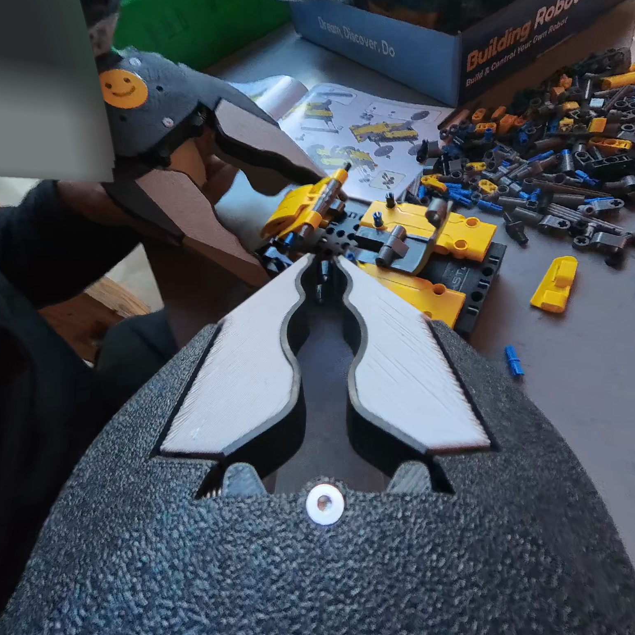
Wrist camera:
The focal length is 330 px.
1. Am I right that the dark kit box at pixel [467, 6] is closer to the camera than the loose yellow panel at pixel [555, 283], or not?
no
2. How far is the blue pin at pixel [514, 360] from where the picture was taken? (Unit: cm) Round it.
roughly 16 centimeters
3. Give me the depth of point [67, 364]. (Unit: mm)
roughly 266 millimeters
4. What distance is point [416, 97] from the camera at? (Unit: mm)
roughly 296 millimeters
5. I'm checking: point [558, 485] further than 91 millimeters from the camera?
no
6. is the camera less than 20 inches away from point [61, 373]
yes
